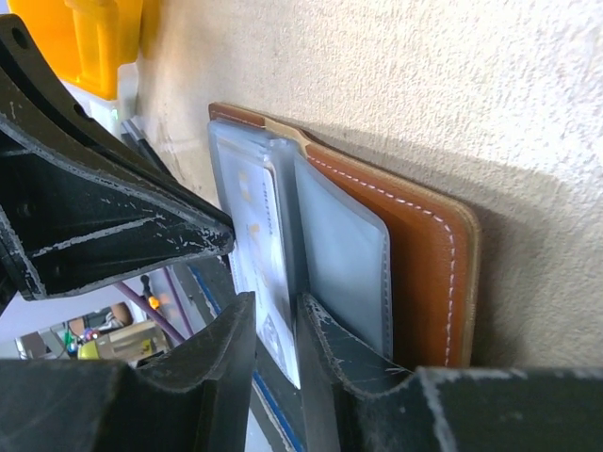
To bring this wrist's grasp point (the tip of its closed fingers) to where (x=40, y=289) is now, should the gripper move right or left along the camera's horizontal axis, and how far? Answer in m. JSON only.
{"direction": "left", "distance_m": 0.093}

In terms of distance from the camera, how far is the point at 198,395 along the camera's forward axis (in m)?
0.045

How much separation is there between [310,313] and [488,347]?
0.045 m

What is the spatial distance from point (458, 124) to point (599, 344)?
0.045 meters

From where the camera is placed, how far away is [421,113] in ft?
0.289

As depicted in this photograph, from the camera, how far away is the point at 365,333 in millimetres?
112

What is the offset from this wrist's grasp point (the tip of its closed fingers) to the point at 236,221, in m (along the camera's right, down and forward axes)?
(-0.017, -0.030, 0.025)

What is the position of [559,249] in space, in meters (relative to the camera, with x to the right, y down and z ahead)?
(0.043, 0.004, 0.070)

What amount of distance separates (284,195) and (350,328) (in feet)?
0.148

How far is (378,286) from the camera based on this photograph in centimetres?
10.0

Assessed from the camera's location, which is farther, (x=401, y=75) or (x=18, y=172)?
(x=18, y=172)

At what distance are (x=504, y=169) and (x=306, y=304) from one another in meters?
0.068

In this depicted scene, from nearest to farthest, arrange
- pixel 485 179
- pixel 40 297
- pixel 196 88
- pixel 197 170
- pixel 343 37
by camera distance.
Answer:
pixel 485 179, pixel 343 37, pixel 40 297, pixel 196 88, pixel 197 170

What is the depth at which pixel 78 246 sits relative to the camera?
163 millimetres

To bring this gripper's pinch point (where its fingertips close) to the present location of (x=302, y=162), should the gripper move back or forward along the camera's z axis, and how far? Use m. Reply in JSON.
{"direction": "back", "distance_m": 0.024}

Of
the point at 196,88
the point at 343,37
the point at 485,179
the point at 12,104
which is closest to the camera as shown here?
the point at 485,179

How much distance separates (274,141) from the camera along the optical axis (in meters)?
0.130

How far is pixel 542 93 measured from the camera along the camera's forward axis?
0.065m

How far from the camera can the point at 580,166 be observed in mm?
64

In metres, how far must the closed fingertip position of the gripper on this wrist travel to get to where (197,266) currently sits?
0.208

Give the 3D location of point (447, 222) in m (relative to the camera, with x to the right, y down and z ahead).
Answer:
(0.028, -0.001, 0.080)

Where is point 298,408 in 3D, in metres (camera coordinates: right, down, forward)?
(-0.002, 0.094, 0.209)

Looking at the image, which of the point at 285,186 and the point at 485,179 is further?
the point at 285,186

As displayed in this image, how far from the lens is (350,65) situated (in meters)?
0.104

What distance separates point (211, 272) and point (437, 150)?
0.239 meters

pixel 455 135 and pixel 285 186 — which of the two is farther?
pixel 285 186
